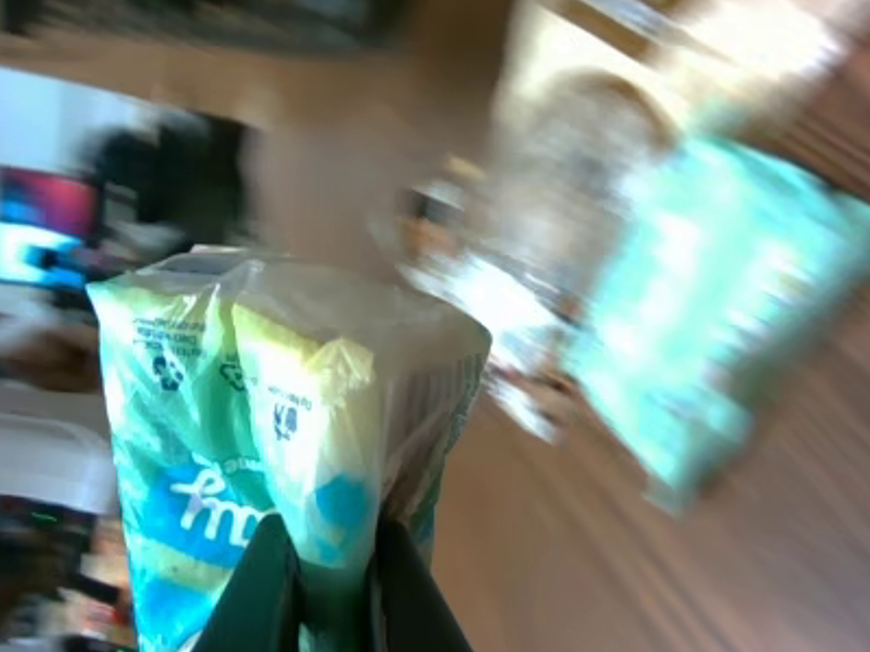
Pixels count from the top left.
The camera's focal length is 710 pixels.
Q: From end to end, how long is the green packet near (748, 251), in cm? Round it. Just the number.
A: 11
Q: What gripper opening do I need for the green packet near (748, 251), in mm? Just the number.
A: 67
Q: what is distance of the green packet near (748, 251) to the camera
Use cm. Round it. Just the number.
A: 21
